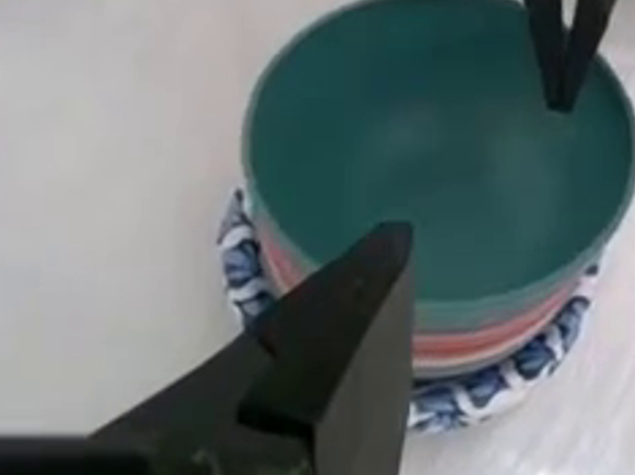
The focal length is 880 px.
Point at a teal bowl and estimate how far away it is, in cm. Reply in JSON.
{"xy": [432, 150], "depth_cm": 40.5}
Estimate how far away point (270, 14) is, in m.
0.622
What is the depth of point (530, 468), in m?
0.482
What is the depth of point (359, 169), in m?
0.397
